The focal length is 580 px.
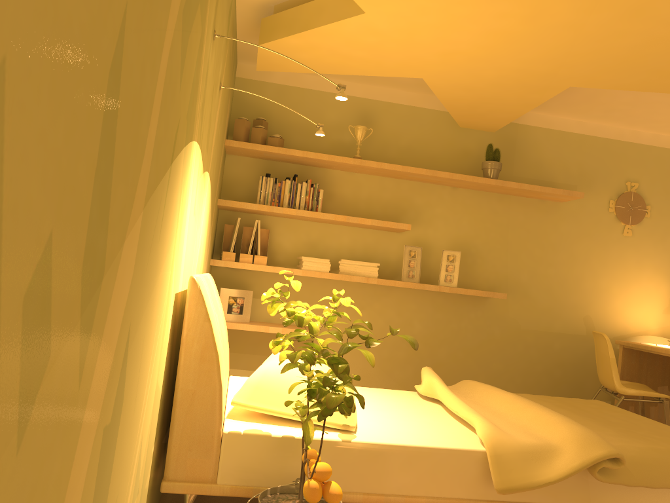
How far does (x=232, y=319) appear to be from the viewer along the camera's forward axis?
389cm

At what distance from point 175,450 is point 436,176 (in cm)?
276

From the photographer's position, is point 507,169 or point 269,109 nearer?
point 269,109

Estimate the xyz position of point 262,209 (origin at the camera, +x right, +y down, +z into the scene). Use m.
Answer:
(-0.48, -0.28, 3.87)

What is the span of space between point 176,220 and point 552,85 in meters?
2.42

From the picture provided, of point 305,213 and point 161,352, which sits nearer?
point 161,352

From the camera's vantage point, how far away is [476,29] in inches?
106

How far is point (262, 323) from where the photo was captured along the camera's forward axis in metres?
4.00

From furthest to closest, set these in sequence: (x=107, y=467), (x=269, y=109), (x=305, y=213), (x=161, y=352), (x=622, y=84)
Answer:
(x=269, y=109)
(x=305, y=213)
(x=622, y=84)
(x=161, y=352)
(x=107, y=467)

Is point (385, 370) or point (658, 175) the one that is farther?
point (658, 175)

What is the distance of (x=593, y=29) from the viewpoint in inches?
100

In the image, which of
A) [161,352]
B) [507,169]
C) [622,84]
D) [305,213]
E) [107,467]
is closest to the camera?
[107,467]

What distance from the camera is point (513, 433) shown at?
2237mm

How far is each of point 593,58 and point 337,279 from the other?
2.20 metres

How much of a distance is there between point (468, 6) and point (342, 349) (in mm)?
1723

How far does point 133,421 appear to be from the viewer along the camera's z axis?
1.36 metres

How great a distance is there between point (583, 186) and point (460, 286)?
1283 mm

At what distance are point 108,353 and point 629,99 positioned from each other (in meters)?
4.06

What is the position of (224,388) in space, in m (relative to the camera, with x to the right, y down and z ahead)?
(-0.42, 0.52, 2.19)

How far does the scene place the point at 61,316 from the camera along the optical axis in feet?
2.31

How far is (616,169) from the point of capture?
4.63 meters

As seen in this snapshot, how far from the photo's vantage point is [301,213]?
3.91m

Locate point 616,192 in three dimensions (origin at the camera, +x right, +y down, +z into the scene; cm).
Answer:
(224, -47, 462)
